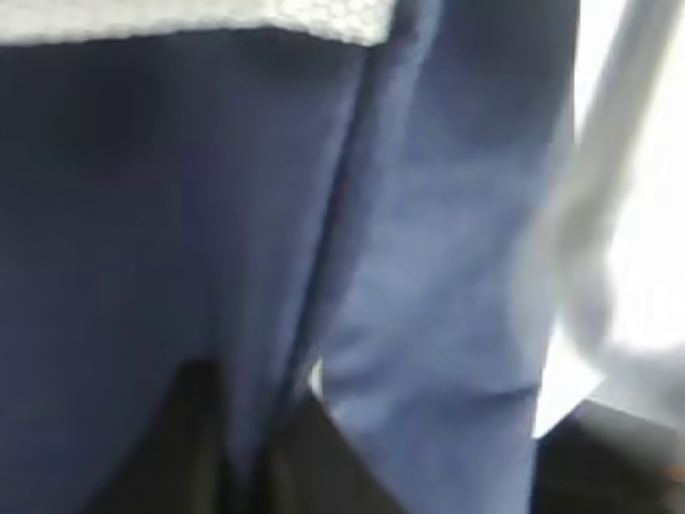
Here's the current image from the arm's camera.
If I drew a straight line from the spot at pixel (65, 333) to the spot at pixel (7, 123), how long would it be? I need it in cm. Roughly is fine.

3 cm

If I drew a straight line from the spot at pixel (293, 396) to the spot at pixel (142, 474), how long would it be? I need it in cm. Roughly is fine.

2 cm

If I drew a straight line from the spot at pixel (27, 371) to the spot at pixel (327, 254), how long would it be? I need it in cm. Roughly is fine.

5 cm

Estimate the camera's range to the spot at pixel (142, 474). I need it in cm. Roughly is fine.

9 cm

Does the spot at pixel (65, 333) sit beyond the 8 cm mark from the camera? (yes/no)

Yes

